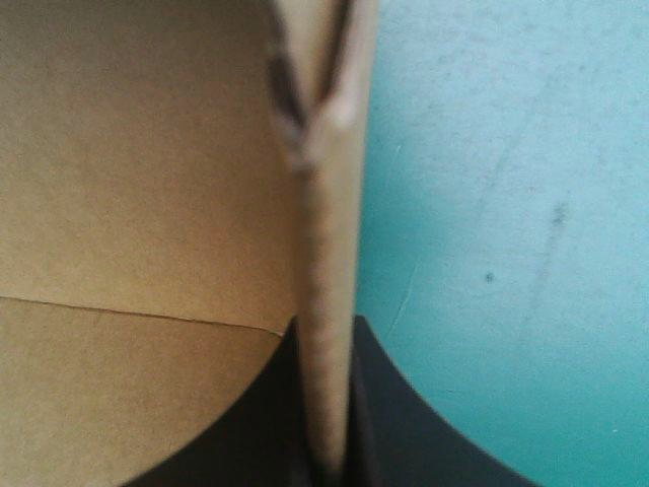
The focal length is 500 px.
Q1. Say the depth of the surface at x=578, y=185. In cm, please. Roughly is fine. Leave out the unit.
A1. 20

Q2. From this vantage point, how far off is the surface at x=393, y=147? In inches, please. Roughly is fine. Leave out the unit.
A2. 8

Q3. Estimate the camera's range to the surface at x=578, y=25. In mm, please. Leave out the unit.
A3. 195

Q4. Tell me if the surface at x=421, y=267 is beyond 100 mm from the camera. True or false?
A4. true

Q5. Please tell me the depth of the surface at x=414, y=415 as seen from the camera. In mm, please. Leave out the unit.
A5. 78

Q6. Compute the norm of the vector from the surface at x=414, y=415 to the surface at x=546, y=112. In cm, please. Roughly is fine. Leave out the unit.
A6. 16

